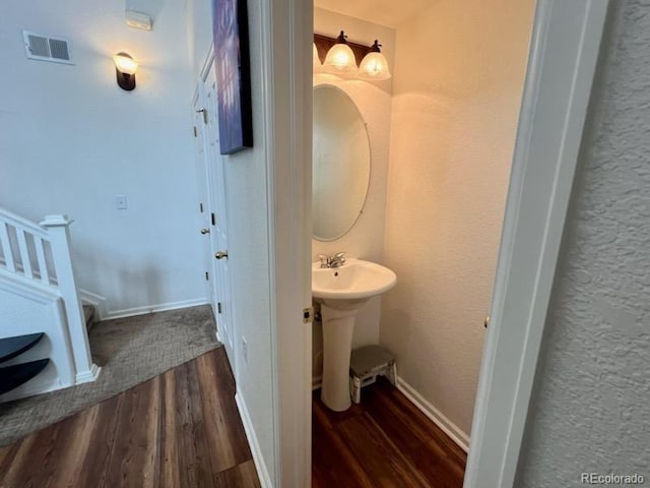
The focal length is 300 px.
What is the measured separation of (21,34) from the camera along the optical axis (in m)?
2.27

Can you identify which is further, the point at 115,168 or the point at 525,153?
the point at 115,168

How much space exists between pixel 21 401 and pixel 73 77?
7.84 ft

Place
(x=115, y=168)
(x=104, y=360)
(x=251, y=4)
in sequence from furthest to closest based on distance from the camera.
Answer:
(x=115, y=168) → (x=104, y=360) → (x=251, y=4)

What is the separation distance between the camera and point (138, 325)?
2764 millimetres

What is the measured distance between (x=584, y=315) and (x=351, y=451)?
159 centimetres

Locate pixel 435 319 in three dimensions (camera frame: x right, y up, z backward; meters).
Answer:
(0.62, -0.42, -1.69)

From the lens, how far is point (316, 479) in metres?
1.39

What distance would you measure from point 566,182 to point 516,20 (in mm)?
1302

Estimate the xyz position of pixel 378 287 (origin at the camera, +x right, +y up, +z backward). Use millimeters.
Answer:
(270, -218, -1525)

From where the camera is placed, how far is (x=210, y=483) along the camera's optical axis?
53.6 inches

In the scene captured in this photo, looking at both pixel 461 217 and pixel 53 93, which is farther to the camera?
pixel 53 93

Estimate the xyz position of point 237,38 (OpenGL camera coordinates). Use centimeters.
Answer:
(-29, 68, -99)

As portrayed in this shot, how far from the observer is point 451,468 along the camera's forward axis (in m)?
1.45

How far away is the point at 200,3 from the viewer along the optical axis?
1.95m

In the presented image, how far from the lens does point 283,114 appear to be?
83cm

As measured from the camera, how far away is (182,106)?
2.80 meters

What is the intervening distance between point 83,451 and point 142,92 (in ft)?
8.77

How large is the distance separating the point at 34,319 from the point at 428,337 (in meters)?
2.40

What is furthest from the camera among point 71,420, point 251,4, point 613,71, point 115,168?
point 115,168

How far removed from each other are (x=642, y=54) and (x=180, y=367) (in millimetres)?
2557

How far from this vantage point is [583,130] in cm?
27
